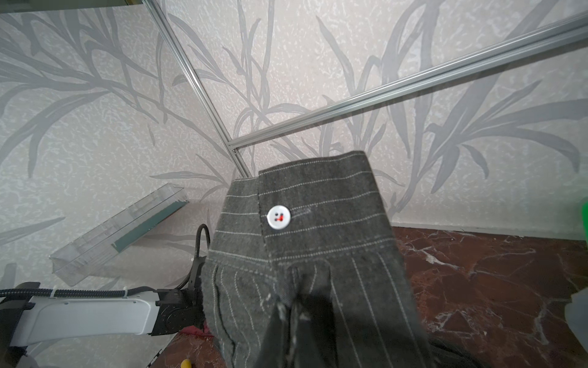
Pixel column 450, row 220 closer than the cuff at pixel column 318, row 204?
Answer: No.
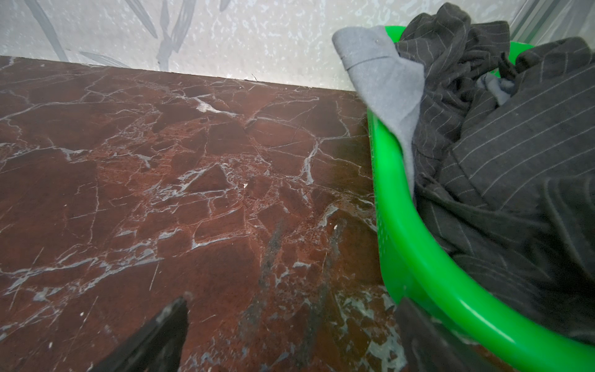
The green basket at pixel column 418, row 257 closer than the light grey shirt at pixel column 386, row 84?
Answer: Yes.
